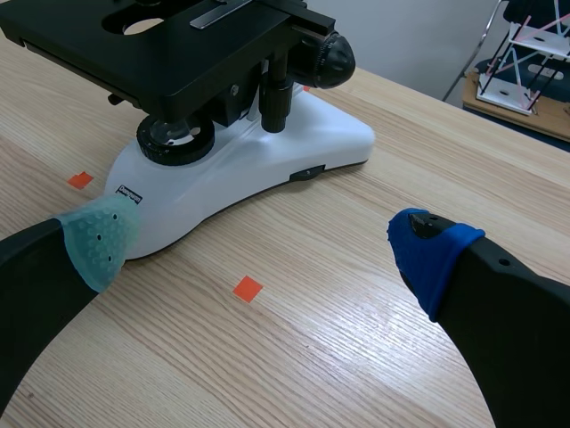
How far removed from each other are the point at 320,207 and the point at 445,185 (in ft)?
0.51

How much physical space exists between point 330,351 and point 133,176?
22.0 cm

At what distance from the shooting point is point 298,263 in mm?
329

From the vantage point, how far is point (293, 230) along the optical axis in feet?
1.15

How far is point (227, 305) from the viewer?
0.982 ft

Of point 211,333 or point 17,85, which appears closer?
point 211,333

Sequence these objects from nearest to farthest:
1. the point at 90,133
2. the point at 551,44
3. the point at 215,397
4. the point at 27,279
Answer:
the point at 27,279, the point at 215,397, the point at 90,133, the point at 551,44

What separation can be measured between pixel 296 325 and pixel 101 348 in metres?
0.15

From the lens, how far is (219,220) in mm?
349

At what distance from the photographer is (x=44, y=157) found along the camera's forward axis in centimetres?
37.5

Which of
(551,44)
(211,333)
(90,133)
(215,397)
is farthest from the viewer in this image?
(551,44)

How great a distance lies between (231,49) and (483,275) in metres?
0.18

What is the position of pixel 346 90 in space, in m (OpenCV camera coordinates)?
(0.080, -0.173, 0.496)

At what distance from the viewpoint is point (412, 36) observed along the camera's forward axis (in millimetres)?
1305

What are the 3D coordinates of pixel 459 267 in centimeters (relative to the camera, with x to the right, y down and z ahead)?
(4.4, 1.4, 9.0)

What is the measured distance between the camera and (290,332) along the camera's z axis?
29.1 centimetres

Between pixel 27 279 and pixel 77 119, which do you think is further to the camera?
pixel 77 119

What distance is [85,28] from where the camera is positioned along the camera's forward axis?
0.641ft

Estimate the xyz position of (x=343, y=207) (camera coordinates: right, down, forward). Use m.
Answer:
(0.056, -0.005, 0.373)

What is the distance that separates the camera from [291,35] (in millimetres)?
237

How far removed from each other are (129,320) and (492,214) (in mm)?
381

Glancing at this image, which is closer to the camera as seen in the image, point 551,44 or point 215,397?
point 215,397

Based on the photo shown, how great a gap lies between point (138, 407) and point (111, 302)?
0.09 m
